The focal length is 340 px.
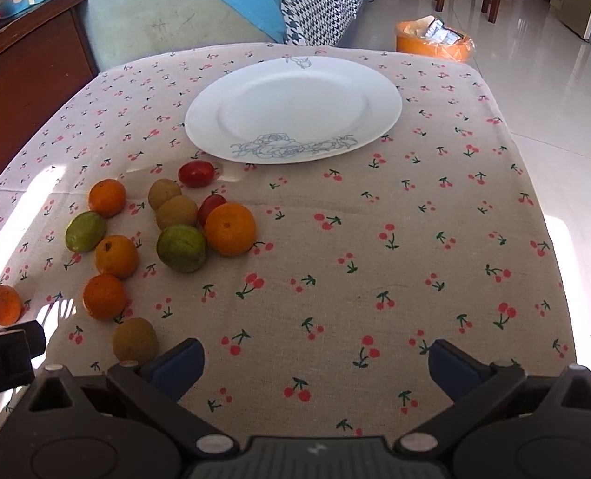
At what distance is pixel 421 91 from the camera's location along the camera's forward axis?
339 millimetres

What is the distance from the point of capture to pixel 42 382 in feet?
0.21

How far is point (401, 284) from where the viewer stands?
7.85 inches

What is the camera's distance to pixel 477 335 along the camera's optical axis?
0.571 ft

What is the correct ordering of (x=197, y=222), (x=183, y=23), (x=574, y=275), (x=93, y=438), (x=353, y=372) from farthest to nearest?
(x=574, y=275), (x=183, y=23), (x=197, y=222), (x=353, y=372), (x=93, y=438)

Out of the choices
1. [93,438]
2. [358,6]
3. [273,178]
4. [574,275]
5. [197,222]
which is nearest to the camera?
[93,438]

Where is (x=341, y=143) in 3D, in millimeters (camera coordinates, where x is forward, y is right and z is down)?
(265, 35, -76)

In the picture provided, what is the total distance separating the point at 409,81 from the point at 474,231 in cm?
22.3

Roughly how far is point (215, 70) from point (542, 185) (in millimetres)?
783

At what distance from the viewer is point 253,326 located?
189 mm

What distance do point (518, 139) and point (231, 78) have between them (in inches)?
33.59

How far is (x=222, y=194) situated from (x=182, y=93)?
20.5 cm

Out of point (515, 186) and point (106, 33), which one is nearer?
point (515, 186)

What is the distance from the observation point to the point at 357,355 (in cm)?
17.6

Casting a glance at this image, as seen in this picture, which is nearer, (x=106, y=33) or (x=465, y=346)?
(x=465, y=346)

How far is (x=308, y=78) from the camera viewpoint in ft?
1.17

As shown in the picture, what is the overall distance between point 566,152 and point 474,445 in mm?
1124

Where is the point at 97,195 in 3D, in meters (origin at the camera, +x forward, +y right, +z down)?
(0.244, -0.158, -0.037)

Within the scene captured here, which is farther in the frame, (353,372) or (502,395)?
(353,372)

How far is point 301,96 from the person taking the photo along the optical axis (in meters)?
0.33

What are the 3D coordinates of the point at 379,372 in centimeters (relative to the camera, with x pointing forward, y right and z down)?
(16.8, 4.4, 7.0)

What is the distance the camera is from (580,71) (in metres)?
1.26

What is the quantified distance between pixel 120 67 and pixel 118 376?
22.16 inches
